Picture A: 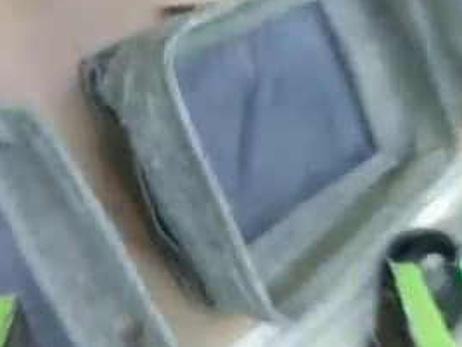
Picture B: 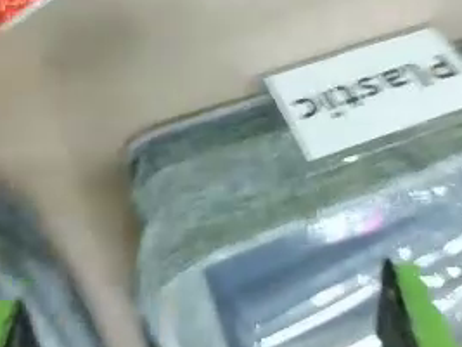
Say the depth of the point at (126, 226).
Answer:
About 15.3 inches
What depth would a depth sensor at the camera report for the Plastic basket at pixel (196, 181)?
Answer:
About 12.4 inches
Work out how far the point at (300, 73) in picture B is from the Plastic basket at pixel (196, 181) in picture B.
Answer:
About 3.7 inches
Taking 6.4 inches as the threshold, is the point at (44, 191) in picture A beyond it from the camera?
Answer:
Yes
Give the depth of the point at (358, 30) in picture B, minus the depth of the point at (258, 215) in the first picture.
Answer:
-5.9 inches
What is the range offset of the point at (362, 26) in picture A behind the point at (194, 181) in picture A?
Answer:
About 7.5 inches
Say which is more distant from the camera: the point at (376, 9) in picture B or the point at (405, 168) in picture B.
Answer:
The point at (376, 9) in picture B
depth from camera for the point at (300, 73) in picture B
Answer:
About 14.1 inches
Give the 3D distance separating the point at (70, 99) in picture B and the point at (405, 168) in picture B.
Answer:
About 7.3 inches
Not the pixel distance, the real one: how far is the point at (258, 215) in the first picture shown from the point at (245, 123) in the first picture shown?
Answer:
About 3.0 inches
